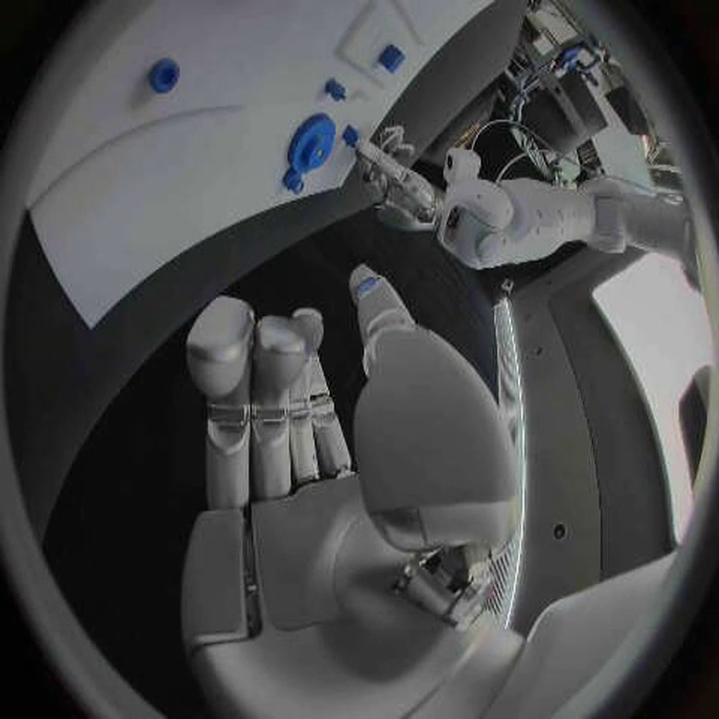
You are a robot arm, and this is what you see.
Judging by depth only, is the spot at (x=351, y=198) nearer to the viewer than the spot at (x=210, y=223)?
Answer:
no
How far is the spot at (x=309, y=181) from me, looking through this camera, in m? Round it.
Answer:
0.24m
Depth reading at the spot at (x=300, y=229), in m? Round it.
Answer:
0.35m
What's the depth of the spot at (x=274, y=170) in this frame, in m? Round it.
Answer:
0.17m
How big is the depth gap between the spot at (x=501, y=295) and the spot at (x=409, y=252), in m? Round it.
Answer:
1.07m
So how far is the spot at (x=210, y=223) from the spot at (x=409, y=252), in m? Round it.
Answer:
1.40m
